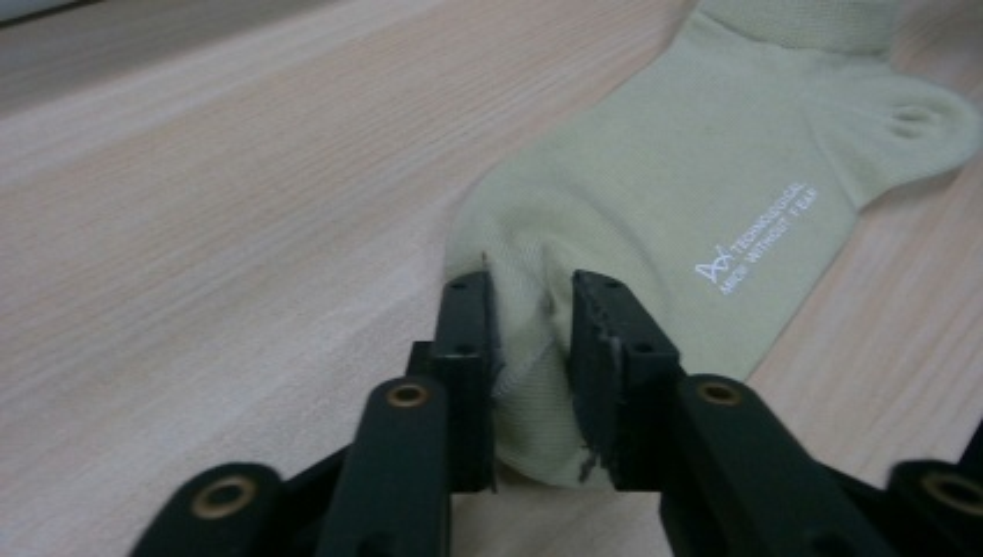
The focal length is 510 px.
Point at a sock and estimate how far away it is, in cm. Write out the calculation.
Location: (694, 191)
Endpoints: (596, 104), (777, 331)
Span in pixels = √((777 - 596)² + (331 - 104)²) = 290 px
Physical span ≈ 8.1 cm
Depth = focal length · physical span / span in pixels = 510 · 8.1 / 290 = 14.2 cm
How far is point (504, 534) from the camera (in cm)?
9.8
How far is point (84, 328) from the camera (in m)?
0.11
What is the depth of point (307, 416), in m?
0.10
